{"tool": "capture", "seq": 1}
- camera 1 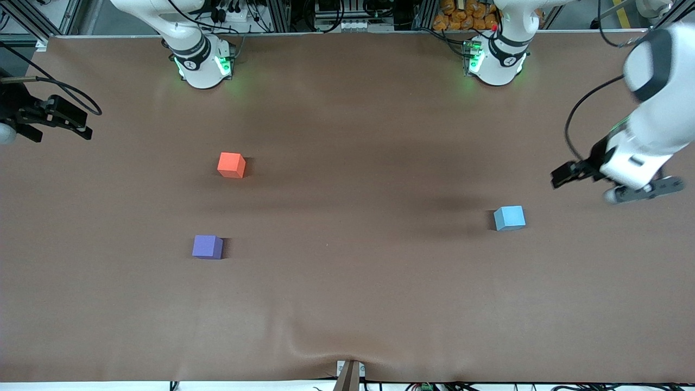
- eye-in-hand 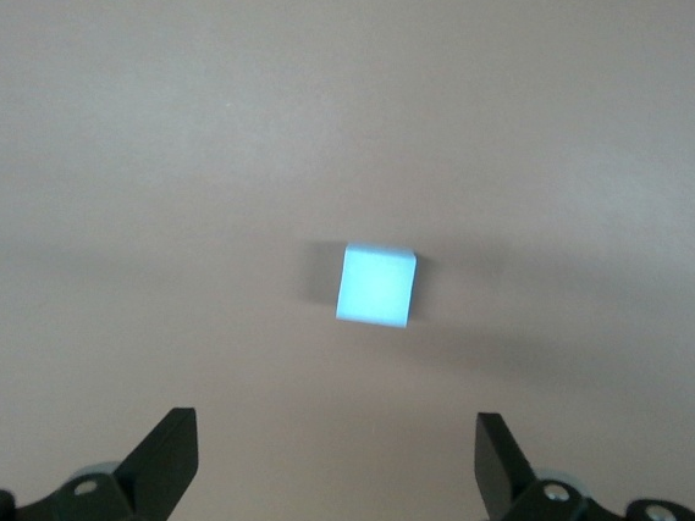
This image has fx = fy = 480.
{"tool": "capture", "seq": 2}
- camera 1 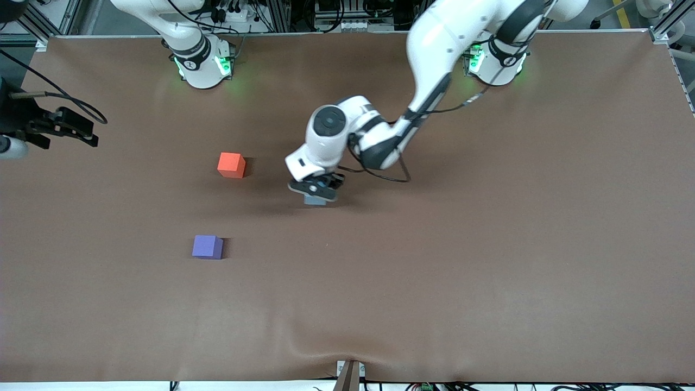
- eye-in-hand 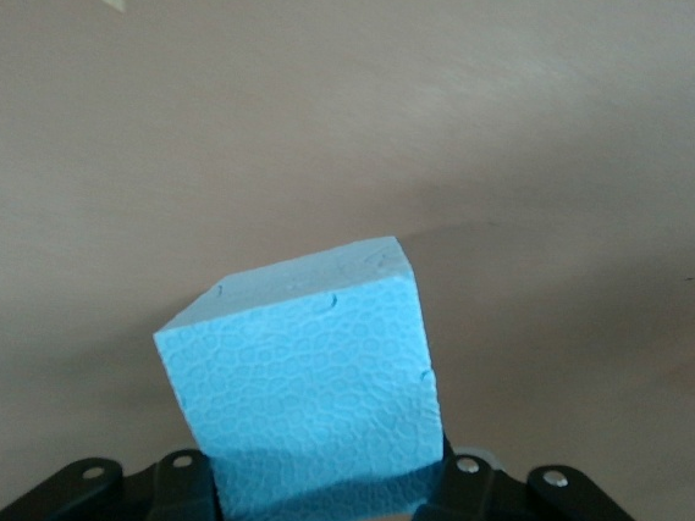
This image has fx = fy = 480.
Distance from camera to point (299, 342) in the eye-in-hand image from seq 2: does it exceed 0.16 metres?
No.
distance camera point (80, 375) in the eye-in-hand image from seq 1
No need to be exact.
0.49 metres.
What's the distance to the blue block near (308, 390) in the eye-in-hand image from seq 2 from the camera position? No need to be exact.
0.12 metres.
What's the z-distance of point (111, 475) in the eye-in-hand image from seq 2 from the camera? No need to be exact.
0.11 metres.
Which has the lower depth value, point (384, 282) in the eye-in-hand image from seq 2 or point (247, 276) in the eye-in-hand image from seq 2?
Point (384, 282) in the eye-in-hand image from seq 2.
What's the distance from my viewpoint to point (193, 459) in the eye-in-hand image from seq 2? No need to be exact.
0.12 metres.
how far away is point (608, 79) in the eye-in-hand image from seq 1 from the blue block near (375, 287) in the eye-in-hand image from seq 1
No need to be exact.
0.29 metres.
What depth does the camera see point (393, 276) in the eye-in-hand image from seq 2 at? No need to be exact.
0.12 metres.
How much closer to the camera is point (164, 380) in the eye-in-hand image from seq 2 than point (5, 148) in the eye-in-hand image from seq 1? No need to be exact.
0.26 metres.
